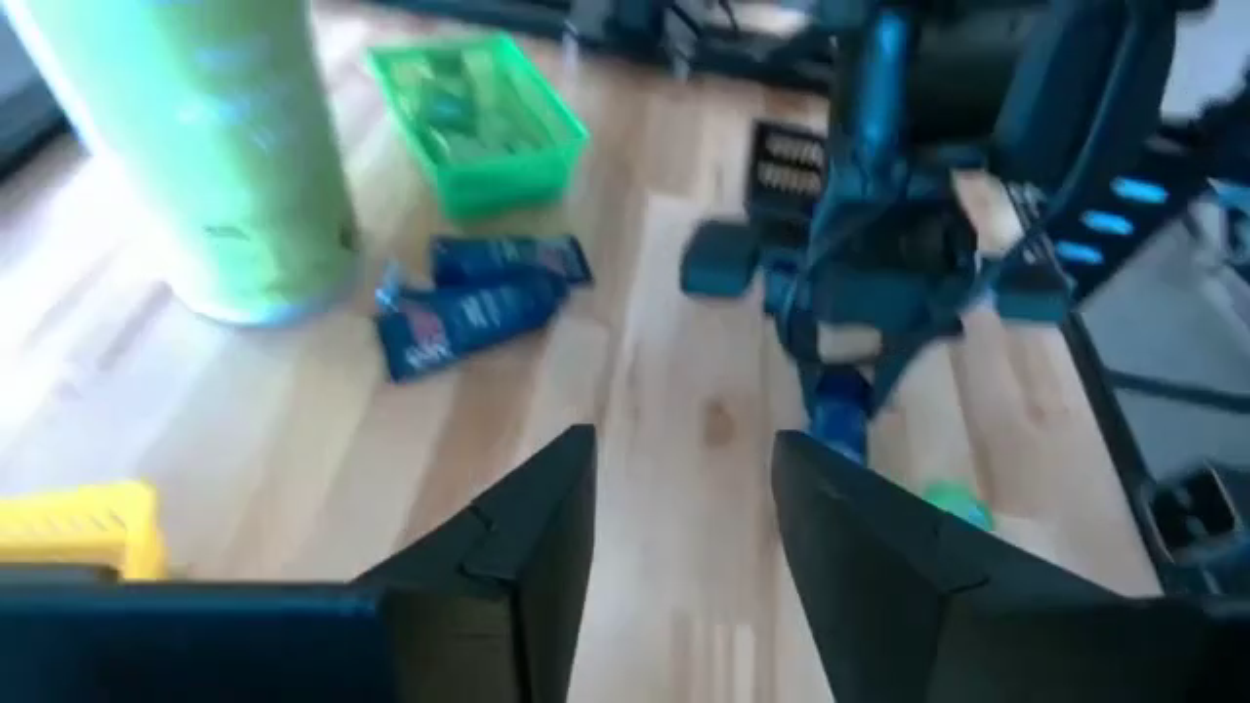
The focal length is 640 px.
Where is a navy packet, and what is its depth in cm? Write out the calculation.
Location: (471, 260)
Opposite edges: (430, 261), (584, 259)
Size in the image = sqrt((584 - 430)^2 + (261 - 259)^2) = 154 px
Actual size: about 10.1 cm
Depth = focal length * actual size / size in the image = 640 * 10.1 / 154 = 42.0 cm
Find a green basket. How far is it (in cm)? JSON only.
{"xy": [497, 137], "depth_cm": 44.9}
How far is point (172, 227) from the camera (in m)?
0.306
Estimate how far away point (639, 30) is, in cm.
60.5
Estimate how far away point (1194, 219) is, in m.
2.299
